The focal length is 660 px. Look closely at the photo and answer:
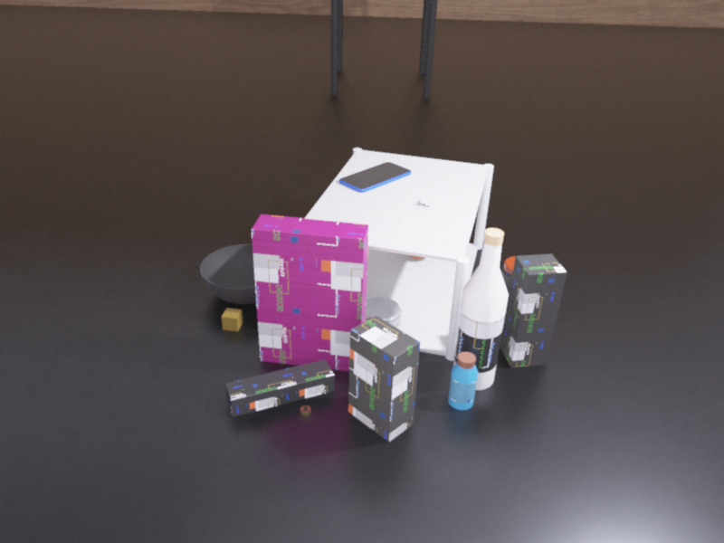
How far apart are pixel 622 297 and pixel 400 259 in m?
0.50

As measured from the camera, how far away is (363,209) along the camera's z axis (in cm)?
130.8

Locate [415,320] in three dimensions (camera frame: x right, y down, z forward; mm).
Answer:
(111, 101, 1348)

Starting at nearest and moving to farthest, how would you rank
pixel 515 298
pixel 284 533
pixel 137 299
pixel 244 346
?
pixel 284 533
pixel 515 298
pixel 244 346
pixel 137 299

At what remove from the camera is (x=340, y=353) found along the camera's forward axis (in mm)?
1197

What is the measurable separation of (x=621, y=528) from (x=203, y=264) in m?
0.93

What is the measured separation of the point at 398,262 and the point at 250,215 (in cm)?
45.2

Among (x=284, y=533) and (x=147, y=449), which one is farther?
(x=147, y=449)

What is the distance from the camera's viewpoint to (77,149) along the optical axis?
211.4 centimetres

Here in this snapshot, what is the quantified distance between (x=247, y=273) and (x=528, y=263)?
0.63 m

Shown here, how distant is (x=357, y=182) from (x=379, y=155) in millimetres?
188

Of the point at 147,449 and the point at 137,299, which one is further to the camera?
the point at 137,299

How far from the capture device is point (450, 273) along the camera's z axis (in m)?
1.51

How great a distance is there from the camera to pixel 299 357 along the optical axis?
121.7 centimetres

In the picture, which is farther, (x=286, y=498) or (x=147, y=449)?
(x=147, y=449)

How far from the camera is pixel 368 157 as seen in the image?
5.078ft

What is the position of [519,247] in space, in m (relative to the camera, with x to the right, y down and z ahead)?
(0.394, -0.060, 1.637)

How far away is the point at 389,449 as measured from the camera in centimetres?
105.5

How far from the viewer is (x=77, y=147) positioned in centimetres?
212.8

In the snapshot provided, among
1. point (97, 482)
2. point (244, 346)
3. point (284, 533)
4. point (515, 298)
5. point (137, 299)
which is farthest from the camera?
point (137, 299)

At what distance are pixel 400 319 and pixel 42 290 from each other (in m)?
0.77

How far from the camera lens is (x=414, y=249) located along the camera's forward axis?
3.857ft

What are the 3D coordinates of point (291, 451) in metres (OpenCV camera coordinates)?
(-0.112, 0.286, 1.047)
